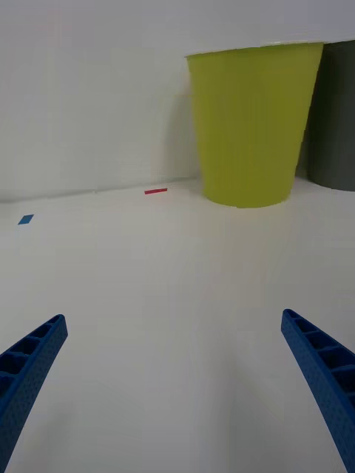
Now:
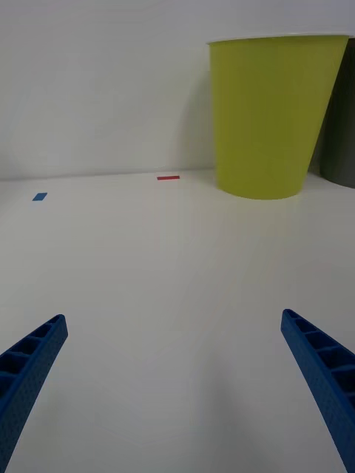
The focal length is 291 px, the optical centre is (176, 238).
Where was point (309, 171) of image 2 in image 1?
[296, 176]
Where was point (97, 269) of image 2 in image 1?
[86, 292]
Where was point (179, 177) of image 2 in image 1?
[166, 189]
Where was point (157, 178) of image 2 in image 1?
[145, 192]
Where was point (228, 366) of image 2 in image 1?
[226, 391]
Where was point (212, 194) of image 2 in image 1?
[201, 205]
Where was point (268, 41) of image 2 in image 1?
[245, 51]
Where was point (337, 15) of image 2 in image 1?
[311, 22]
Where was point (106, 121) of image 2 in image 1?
[90, 138]
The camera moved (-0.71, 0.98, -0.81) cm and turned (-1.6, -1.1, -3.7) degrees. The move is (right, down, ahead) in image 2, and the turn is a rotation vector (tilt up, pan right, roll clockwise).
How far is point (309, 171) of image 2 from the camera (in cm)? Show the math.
Same point in image 1: (296, 176)
Lens distortion: small
With the camera's turn undone = (296, 176) rotated by (1.6, 1.1, 3.7) degrees = (307, 175)
Parallax in y = 175 - 171 = 4 px, too small to triangulate
Depth by eye ≈ 59.9 cm
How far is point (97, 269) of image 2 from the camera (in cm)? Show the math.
Same point in image 1: (86, 292)
Lens distortion: small
With the camera's turn undone = (86, 292) rotated by (1.6, 1.1, 3.7) degrees = (89, 278)
Parallax in y = 278 - 269 = 9 px, too small to triangulate
Depth by eye ≈ 33.5 cm
